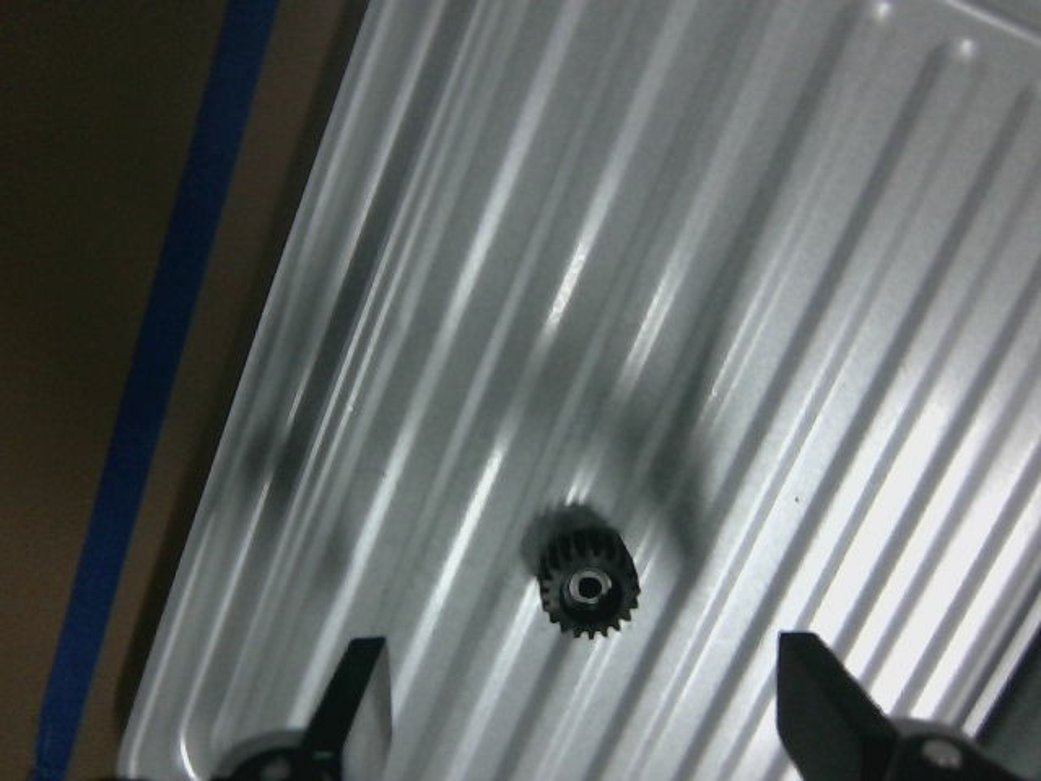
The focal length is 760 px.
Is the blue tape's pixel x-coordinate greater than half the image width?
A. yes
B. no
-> B. no
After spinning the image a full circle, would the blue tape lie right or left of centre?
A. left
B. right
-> A. left
